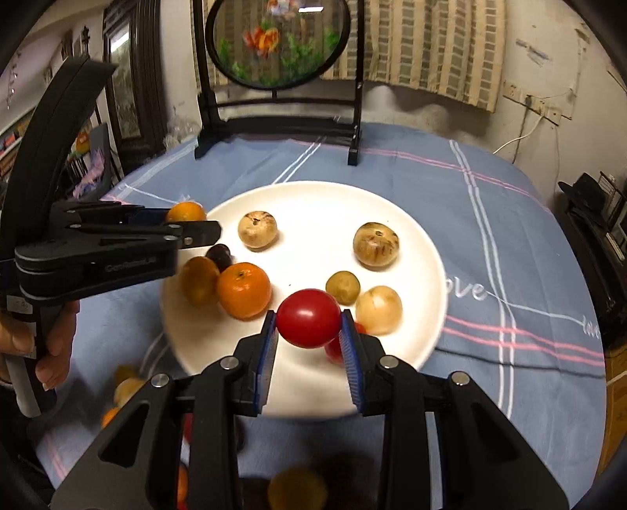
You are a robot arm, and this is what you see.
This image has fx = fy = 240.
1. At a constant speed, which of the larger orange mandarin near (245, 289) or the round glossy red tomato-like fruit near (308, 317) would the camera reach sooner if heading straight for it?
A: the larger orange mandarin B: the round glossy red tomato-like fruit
B
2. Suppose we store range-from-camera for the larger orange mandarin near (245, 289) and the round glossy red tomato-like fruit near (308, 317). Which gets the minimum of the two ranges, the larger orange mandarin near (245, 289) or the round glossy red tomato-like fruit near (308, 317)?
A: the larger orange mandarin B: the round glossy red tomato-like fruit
B
